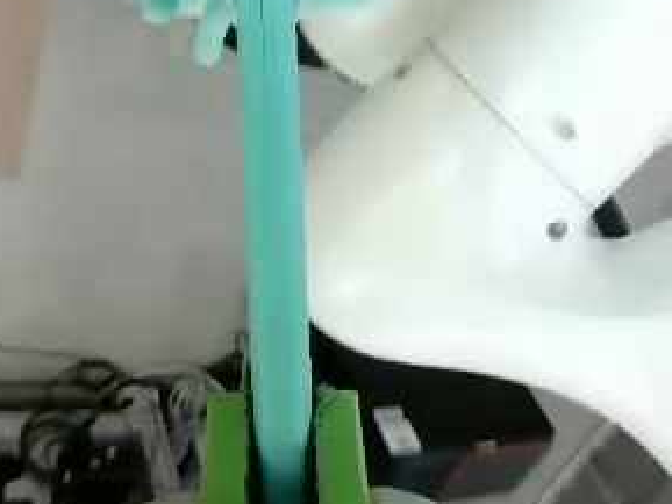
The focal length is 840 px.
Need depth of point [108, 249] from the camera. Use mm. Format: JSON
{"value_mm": 1706}
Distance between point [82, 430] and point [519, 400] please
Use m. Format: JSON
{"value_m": 1.024}
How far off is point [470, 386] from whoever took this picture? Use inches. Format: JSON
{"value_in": 76.7}
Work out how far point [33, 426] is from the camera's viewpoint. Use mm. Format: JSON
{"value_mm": 1776}
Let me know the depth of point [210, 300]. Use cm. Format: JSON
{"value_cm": 189.5}
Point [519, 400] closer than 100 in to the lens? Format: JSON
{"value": true}
